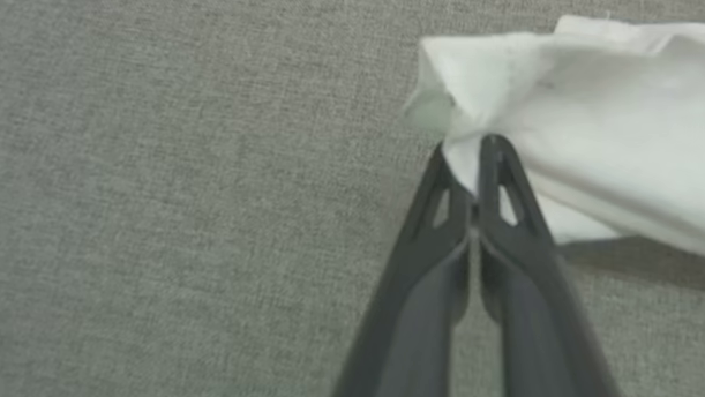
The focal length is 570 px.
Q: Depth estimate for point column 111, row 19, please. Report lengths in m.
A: about 0.173 metres
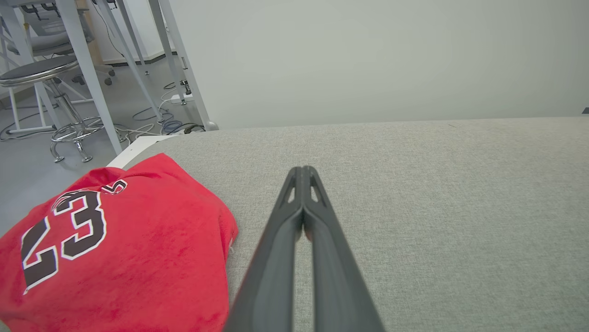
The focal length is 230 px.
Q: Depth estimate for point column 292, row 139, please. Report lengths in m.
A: about 0.415 metres
